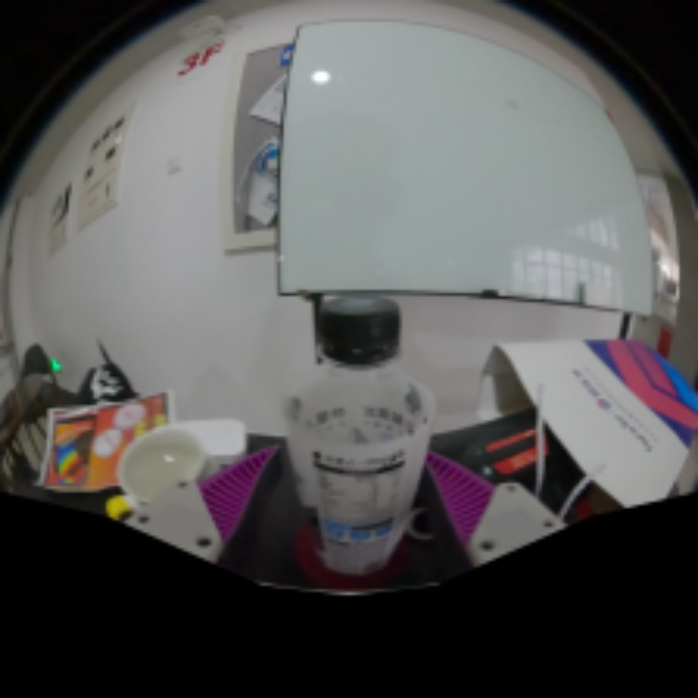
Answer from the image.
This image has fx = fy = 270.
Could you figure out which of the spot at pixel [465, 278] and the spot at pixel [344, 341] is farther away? The spot at pixel [465, 278]
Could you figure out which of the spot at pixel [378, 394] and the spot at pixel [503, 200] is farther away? The spot at pixel [503, 200]
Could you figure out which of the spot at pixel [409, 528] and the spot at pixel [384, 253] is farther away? The spot at pixel [384, 253]
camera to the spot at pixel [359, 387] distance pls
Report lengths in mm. 95 millimeters
